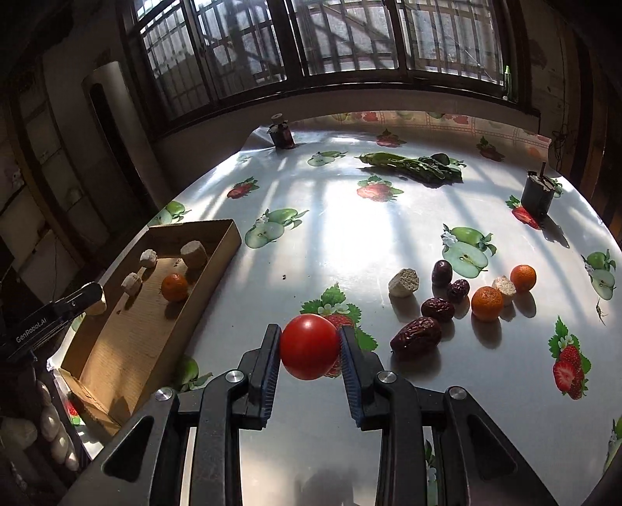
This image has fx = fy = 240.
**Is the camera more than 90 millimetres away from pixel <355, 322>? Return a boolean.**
True

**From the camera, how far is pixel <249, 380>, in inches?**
About 3.1 inches from the camera.

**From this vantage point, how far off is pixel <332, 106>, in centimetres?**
That's 104.6 centimetres.

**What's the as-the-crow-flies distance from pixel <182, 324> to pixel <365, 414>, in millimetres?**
~208 millimetres

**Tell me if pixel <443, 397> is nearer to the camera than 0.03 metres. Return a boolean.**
False

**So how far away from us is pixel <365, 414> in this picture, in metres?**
Approximately 0.065 metres.

